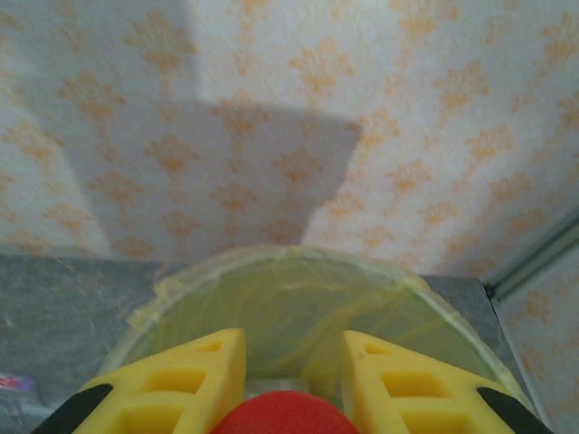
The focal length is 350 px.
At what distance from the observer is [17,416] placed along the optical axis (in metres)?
0.386

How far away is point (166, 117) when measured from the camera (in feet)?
1.172

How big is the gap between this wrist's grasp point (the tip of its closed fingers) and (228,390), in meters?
0.029

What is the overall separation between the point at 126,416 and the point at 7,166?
456 mm

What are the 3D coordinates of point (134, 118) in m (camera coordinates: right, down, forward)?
(-0.161, -0.097, 0.357)

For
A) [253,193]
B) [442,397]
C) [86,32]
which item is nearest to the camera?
[442,397]

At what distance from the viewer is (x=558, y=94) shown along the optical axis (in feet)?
1.178

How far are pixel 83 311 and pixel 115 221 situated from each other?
133mm

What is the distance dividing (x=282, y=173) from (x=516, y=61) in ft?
0.852

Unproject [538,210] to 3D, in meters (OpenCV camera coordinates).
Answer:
(0.352, -0.005, 0.503)

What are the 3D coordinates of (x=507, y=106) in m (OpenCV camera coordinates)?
(0.225, -0.113, 0.367)

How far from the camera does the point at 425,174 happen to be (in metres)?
0.438

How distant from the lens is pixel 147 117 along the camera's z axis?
0.357 meters

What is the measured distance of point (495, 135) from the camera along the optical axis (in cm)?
39.5

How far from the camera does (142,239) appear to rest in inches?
19.90

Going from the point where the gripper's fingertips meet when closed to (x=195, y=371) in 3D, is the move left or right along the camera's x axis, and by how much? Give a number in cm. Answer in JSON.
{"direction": "left", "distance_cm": 2.0}

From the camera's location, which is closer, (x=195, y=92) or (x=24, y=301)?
(x=195, y=92)

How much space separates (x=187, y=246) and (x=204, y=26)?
319 mm

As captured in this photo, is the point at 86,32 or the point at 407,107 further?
the point at 407,107

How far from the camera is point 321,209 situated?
0.478 metres

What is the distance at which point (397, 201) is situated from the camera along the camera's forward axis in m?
0.473

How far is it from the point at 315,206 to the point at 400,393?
15.88 inches

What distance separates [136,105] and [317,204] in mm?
244

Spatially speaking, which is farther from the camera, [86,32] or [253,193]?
[253,193]

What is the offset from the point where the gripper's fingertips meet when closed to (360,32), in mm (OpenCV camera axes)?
(58, -192, 210)

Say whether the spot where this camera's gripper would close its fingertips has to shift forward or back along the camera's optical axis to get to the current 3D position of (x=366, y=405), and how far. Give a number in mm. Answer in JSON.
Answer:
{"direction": "back", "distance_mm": 31}

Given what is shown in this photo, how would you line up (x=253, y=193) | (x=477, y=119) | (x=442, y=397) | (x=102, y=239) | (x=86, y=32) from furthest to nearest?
(x=102, y=239), (x=253, y=193), (x=477, y=119), (x=86, y=32), (x=442, y=397)
